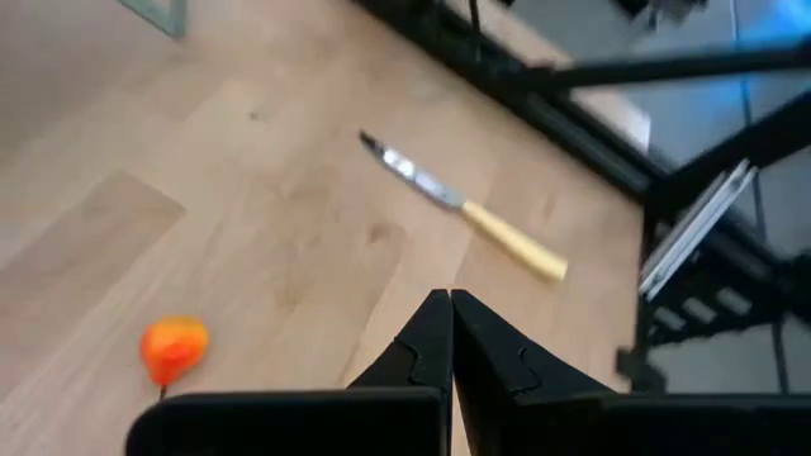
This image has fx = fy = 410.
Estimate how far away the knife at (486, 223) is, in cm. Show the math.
True size ≈ 20.8 cm
Endpoints: (364, 145), (564, 274)
Apparent size = √((564 − 364)² + (274 − 145)²) = 238 px
Distance = focal length × true size / apparent size = 410 × 20.8 / 238 = 35.8 cm
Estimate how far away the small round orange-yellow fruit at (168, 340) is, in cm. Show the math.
True size ≈ 3.0 cm
Endpoints: (154, 321), (189, 368)
Apparent size = √((189 − 154)² + (368 − 321)²) = 59 px
Distance = focal length × true size / apparent size = 410 × 3.0 / 59 = 20.8 cm
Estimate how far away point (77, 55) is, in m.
0.28
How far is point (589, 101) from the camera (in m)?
0.51
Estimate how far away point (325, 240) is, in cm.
29.7
